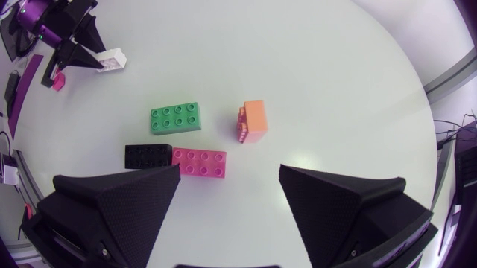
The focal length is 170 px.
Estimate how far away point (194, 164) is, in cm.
18.6
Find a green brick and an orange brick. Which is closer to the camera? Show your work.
Green brick: pixel (177, 118), depth ≈ 20.0 cm
Orange brick: pixel (254, 121), depth ≈ 15.6 cm
Compare the depths: 15.6 < 20.0
Closer: orange brick
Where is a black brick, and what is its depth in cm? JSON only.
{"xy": [147, 155], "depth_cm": 18.7}
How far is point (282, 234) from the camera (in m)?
0.182
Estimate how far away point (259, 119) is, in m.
0.157
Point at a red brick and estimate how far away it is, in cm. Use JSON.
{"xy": [199, 161], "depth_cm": 18.7}
